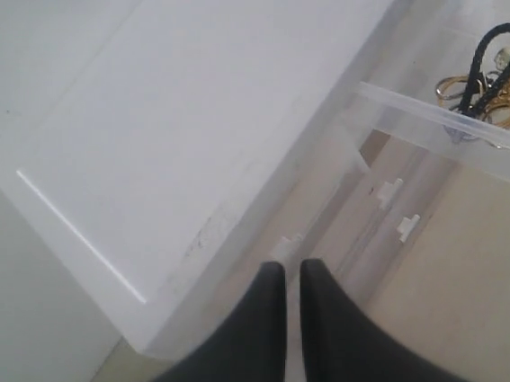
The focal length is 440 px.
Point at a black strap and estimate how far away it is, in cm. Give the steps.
Position in the image: (500, 31)
Endpoints: (473, 60), (509, 78)
Size in the image = sqrt((509 - 473)**2 + (78 - 60)**2) = 40 px
Real size ~ 2.7 cm
Distance = focal length * real size / size in the image = 440 * 2.7 / 40 = 29.7 cm
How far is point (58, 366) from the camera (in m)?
0.493
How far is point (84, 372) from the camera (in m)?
0.525
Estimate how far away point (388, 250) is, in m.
0.427
